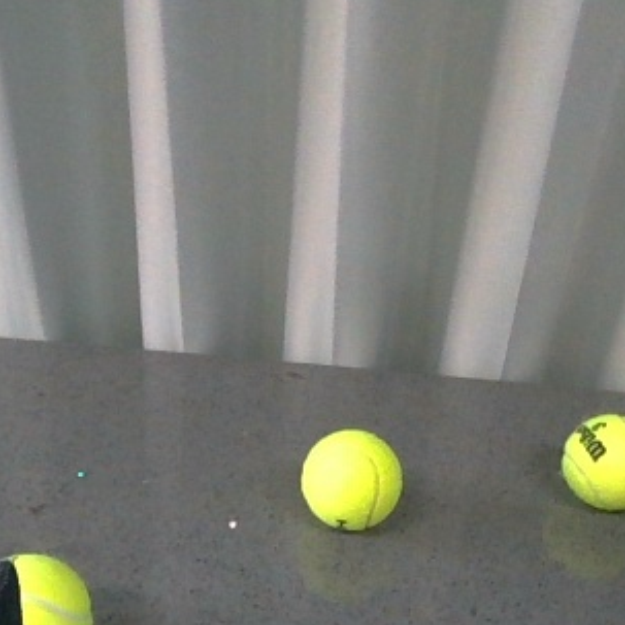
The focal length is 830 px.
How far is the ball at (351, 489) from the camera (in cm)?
54.5
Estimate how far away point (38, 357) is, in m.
0.75
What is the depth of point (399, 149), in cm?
65.8
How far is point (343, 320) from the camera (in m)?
0.73
